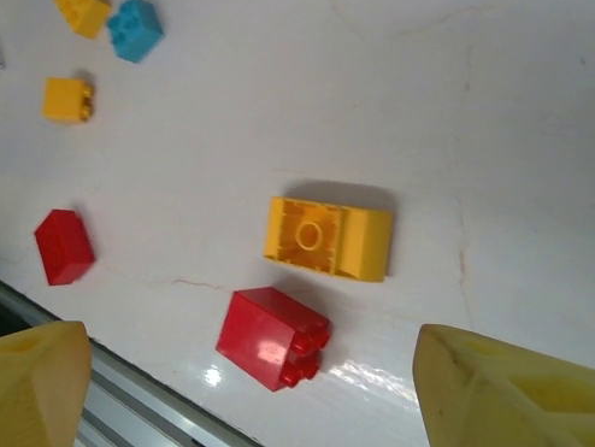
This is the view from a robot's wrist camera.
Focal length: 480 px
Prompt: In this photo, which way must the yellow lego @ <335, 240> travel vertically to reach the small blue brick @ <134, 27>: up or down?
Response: up

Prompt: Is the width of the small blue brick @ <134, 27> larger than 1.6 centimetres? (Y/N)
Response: Y

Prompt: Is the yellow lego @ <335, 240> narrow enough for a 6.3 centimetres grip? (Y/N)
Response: Y

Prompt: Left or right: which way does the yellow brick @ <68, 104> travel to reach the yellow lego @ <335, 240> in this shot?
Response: right

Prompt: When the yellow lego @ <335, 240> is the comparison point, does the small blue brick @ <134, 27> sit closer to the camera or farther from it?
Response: farther

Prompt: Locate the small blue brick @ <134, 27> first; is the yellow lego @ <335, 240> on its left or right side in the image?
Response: right

